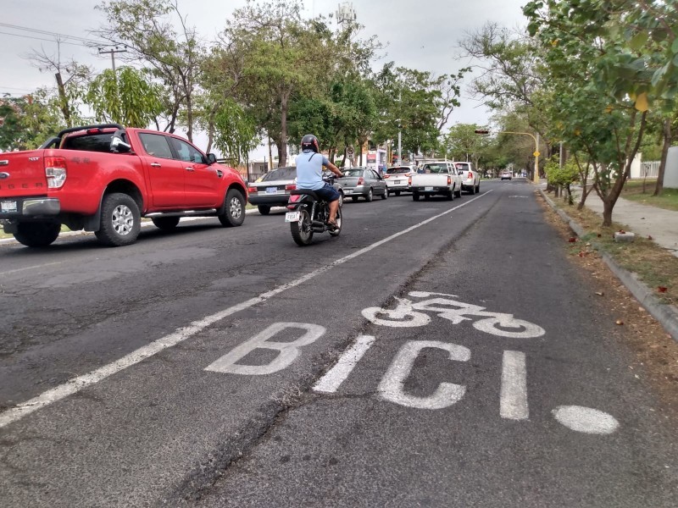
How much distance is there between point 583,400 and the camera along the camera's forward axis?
3.15m

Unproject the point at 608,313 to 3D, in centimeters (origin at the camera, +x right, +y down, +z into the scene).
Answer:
(273, 61, 521)

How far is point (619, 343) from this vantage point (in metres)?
4.27

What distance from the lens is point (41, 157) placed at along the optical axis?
26.0 ft

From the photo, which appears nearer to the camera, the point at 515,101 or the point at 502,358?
the point at 502,358

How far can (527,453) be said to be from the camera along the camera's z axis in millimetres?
2512

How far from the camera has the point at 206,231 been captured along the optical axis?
1168 centimetres

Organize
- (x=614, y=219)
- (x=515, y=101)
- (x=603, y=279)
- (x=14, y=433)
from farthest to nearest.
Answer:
(x=515, y=101) > (x=614, y=219) > (x=603, y=279) > (x=14, y=433)

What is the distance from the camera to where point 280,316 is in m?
4.67

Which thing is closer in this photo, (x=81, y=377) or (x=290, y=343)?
(x=81, y=377)

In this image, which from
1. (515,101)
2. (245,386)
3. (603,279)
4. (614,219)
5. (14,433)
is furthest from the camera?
(515,101)

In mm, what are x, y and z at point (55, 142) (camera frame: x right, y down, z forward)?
(-5327, -2094, 9664)

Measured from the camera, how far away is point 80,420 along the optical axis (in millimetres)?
2727

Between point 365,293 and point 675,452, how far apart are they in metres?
3.38

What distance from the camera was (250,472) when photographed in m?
2.30

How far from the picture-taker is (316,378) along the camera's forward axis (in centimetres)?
332

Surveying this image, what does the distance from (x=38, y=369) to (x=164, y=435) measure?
1.40m

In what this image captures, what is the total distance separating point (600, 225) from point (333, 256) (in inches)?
280

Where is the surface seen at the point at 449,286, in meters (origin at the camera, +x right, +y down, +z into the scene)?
(1.32, 0.39, 6.13)

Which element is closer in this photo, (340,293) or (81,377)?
(81,377)

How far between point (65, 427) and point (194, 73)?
21357 millimetres

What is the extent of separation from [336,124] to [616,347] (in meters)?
28.8

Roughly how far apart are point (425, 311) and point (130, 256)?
5016 mm
